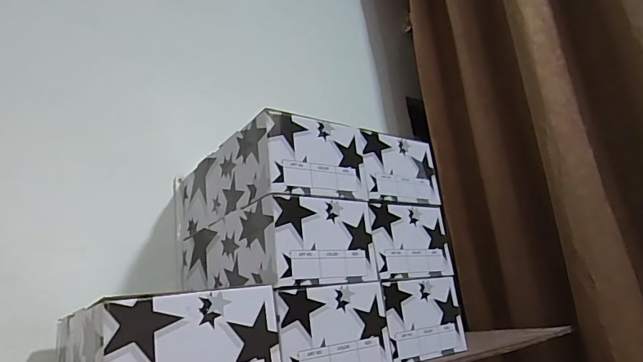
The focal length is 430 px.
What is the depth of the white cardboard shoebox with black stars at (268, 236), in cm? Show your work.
Edge pixels: (183, 243), (372, 237)
True size ≈ 26.5 cm
Apparent size = √((372 − 183)² + (243 − 237)²) = 189 px
Distance from the camera = focal length × true size / apparent size = 430 × 26.5 / 189 = 60.3 cm
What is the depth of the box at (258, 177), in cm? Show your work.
Edge pixels: (178, 186), (361, 149)
True size ≈ 27.8 cm
Apparent size = √((361 − 178)² + (186 − 149)²) = 187 px
Distance from the camera = focal length × true size / apparent size = 430 × 27.8 / 187 = 63.9 cm
